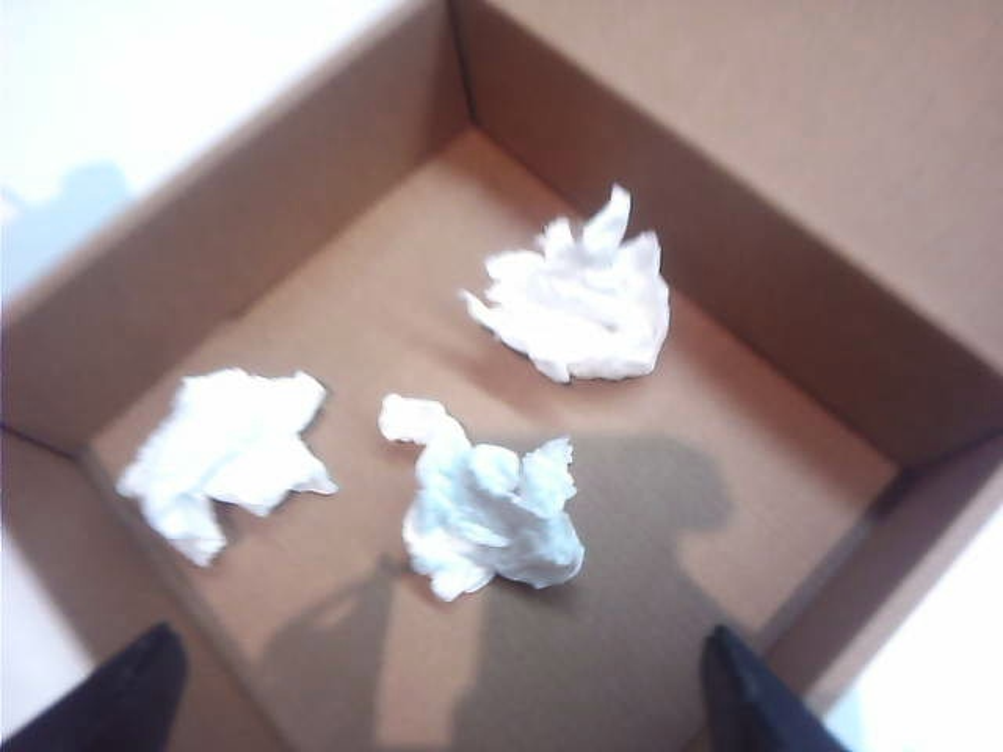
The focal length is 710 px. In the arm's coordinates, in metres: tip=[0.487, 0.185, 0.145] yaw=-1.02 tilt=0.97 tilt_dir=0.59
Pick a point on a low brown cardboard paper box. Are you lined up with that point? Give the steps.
Low brown cardboard paper box: pixel (785, 484)
Where the gripper would land if lowered vertically: (506, 673)
Error right in the image ≈ 0.082 m
Error up in the image ≈ 0.053 m
Image right, in the arm's axes = (cos(yaw), sin(yaw)) = (cos(-1.02), sin(-1.02)) = (0.523, -0.852)
Image up, in the arm's axes = (-sin(yaw), cos(yaw)) = (0.852, 0.523)
Move = error right × image right + error up × image up = 0.082 × (0.523, -0.852) + 0.053 × (0.852, 0.523) = (0.088, -0.042) m
Target = tip + move = (0.487, 0.185) + (0.088, -0.042) = (0.575, 0.143) m
Length of the move = √(0.088² + (-0.042)²) = 0.098 m
Lined up (within 0.02 m)? 0.098 ≥ 0.02, so no
